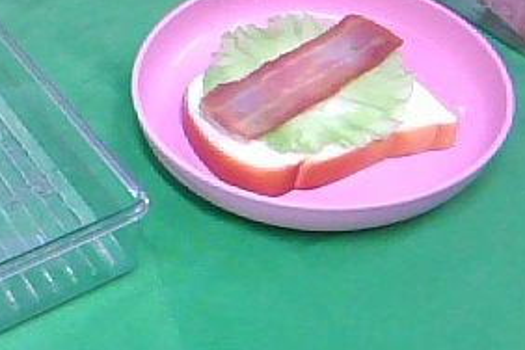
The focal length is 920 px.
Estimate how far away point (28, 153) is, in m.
0.526
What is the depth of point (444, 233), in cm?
48.1
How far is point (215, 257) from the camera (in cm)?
47.4
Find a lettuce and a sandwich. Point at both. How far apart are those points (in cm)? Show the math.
Lettuce: pixel (362, 114), depth ≈ 50.2 cm
Sandwich: pixel (304, 101), depth ≈ 50.7 cm
Offset in the image plane ≈ 3.2 cm
Depth offset = 50.7 − 50.2 = 0.5 cm
Total distance = √(offset in the image plane² + depth offset²) = √(3.2² + 0.5²) = 3.2 cm
